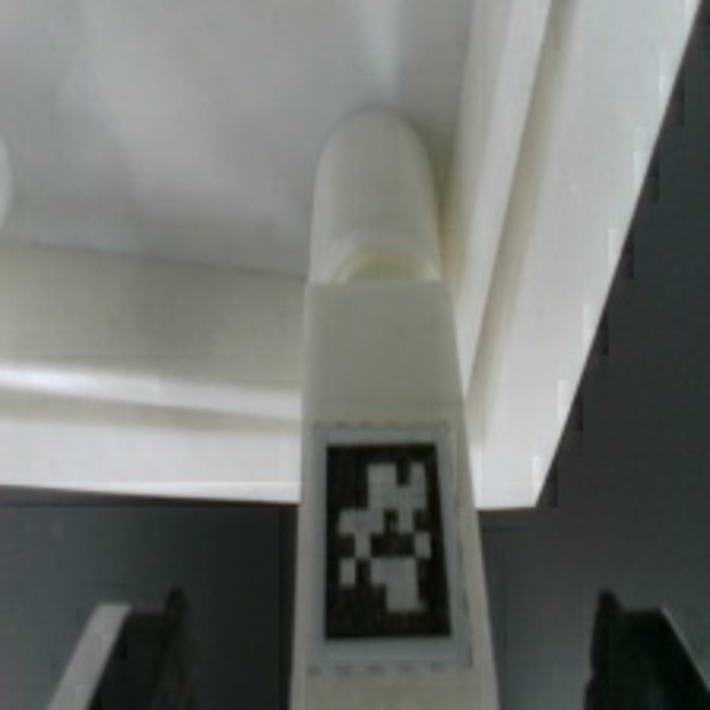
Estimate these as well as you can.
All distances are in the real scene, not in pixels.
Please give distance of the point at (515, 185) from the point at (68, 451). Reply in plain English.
Somewhere around 12.9 centimeters.
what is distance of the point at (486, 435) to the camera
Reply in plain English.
I'd estimate 13.8 centimeters.
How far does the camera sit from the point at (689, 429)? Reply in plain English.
About 18.0 centimeters.
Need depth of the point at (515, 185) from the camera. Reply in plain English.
It's about 10.2 centimeters away.
